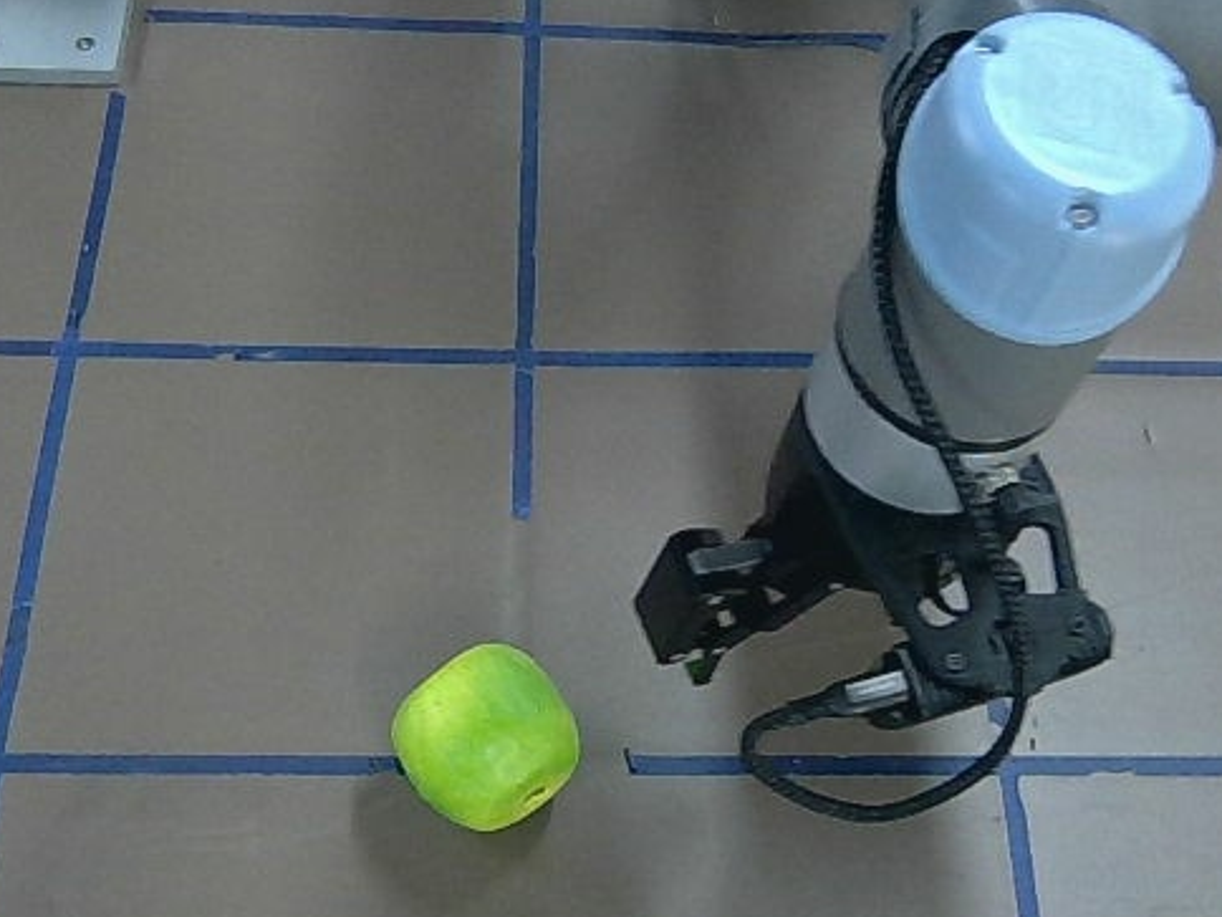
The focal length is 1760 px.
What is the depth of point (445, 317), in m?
0.98
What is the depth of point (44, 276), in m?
0.99
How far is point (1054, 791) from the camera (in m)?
0.86
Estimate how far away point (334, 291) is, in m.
0.99
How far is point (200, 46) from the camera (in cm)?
107.0
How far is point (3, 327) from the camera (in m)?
0.96
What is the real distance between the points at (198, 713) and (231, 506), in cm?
11.6
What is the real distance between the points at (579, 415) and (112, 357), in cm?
25.7
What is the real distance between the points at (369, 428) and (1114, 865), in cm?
44.2
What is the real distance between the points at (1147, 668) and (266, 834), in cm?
44.5
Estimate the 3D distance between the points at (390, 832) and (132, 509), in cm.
22.5
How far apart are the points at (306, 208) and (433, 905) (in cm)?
42.3
